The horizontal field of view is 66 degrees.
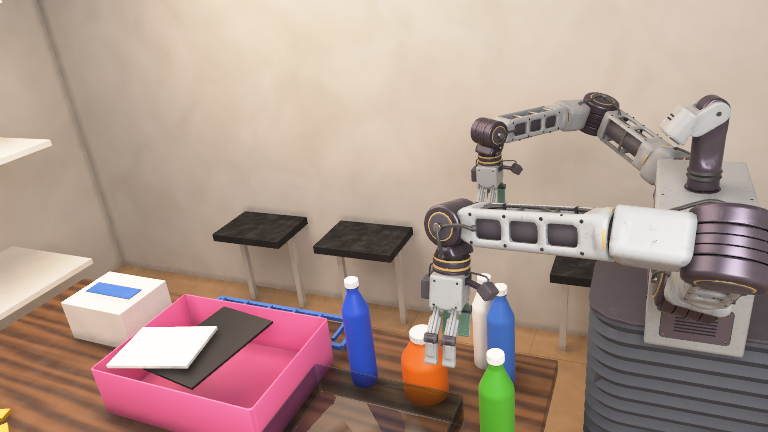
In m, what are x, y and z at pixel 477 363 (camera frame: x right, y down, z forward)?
(0.239, 0.377, 1.508)

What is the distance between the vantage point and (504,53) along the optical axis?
2.363 metres

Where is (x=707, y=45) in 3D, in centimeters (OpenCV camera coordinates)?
(113.8, -60.0, 207.5)

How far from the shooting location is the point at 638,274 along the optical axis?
141.7 cm

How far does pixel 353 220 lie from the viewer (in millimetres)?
3014

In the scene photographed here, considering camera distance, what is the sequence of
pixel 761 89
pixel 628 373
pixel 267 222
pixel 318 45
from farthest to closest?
pixel 267 222 > pixel 318 45 > pixel 761 89 > pixel 628 373

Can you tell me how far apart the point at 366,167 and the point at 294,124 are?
421 mm

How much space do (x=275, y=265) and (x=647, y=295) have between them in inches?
95.60

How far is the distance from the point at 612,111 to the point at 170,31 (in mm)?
2242

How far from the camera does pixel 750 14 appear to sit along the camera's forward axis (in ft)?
6.523

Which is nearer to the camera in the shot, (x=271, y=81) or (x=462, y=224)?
(x=462, y=224)

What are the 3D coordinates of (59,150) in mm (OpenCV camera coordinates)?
(-1884, -380, 3426)

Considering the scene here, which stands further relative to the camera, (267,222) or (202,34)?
(267,222)

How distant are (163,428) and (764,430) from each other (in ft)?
4.429

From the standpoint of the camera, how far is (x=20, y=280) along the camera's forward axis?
249.1 cm

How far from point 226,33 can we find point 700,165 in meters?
2.295

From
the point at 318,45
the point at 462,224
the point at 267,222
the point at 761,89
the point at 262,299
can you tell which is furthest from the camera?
the point at 262,299

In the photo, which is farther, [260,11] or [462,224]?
[260,11]

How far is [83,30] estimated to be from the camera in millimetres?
3189

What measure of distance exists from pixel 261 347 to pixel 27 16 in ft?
8.596

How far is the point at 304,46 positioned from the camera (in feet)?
8.868

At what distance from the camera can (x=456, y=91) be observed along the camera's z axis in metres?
2.508

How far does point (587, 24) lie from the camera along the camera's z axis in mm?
2198
